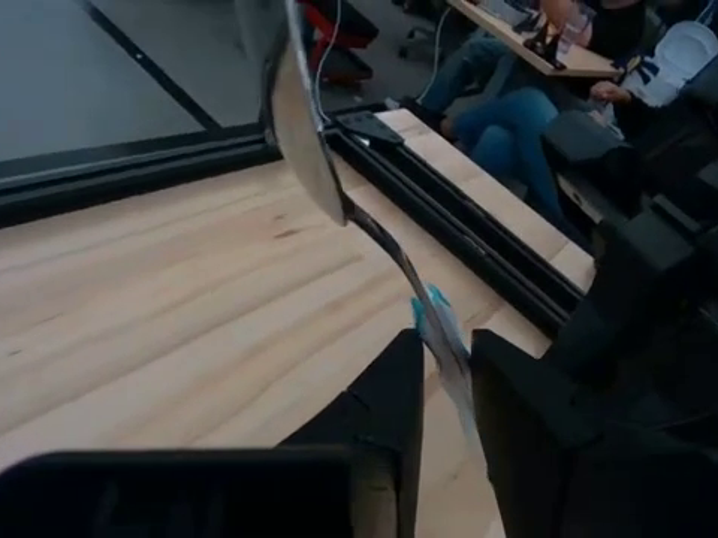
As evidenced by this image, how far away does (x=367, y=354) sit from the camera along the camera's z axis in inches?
13.86

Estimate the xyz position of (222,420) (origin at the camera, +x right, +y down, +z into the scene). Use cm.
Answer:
(-7.8, 8.7, 28.5)

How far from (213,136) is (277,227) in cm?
10.8

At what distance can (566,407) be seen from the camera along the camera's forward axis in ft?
0.22

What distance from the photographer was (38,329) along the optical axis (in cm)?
28.8

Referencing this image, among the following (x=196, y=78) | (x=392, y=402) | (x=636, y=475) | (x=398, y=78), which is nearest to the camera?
(x=636, y=475)

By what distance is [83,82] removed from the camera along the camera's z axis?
1.89m

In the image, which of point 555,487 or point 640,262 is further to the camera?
point 640,262

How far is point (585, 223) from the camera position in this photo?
17.0 centimetres

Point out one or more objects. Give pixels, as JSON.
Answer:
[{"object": "teal pattern begins", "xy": [437, 317]}, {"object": "bowl", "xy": [298, 121]}]

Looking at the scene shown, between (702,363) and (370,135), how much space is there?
45.7cm

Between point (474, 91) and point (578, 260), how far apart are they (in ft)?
6.49

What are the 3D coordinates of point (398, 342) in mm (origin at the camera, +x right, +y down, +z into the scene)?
(8, 15, 97)

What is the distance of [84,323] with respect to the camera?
300 millimetres

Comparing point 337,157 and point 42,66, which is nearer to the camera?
point 337,157

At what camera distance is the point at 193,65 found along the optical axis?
88.27 inches

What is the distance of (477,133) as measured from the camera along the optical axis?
1657 millimetres

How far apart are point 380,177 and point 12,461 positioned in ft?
1.22
